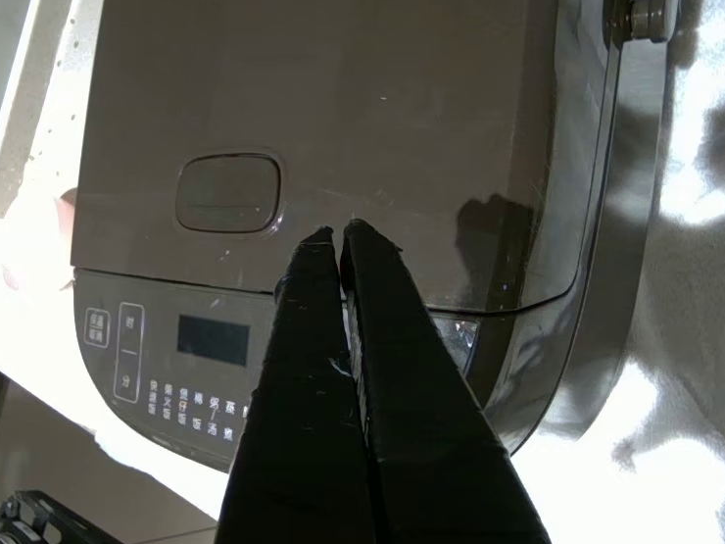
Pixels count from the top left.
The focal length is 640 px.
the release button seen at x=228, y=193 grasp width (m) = 0.034
